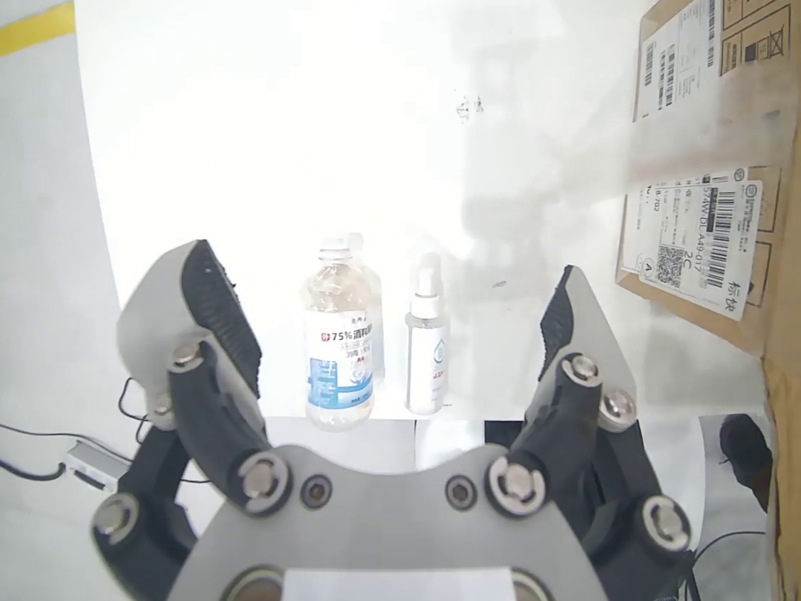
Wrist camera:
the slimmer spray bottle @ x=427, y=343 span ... 6.1 in
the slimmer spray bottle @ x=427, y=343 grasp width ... 1.5 in
